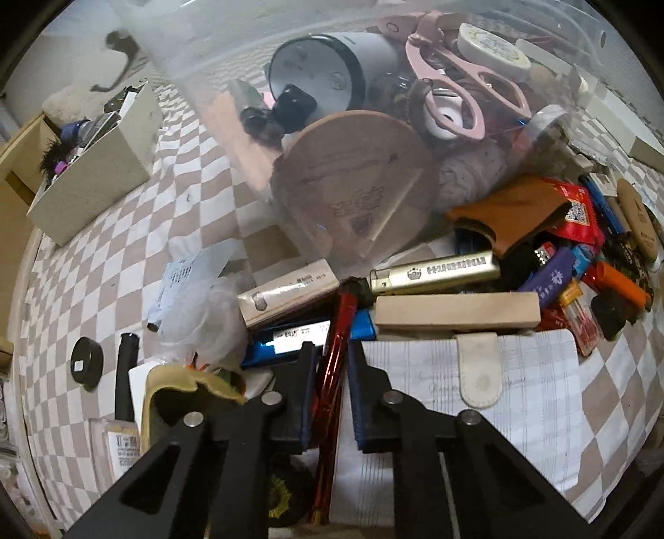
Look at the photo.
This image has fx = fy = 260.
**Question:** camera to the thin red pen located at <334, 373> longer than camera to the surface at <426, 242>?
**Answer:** No

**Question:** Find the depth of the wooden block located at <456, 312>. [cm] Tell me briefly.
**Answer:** The camera is 12.1 centimetres from the wooden block located at <456, 312>.

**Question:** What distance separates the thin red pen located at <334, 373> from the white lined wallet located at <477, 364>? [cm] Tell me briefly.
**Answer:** Around 7.3 centimetres.

